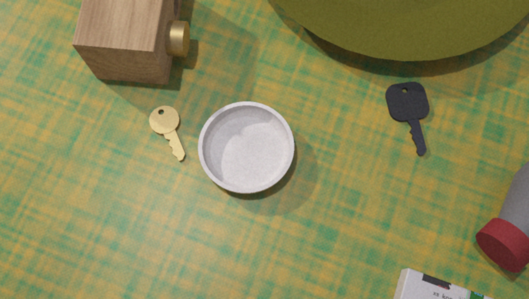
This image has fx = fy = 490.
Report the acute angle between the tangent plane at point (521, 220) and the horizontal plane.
approximately 33 degrees

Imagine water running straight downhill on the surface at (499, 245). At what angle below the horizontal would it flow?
approximately 90 degrees

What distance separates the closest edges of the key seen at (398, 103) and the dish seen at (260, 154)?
approximately 71 millimetres

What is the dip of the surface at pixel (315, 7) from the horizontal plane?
approximately 22 degrees

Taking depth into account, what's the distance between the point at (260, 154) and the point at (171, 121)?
approximately 64 millimetres

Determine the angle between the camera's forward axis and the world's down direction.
approximately 17 degrees

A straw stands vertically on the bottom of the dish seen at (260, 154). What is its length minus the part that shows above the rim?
approximately 10 millimetres

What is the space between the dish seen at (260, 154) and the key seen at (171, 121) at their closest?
approximately 12 millimetres

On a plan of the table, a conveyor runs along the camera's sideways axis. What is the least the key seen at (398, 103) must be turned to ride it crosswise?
approximately 9 degrees

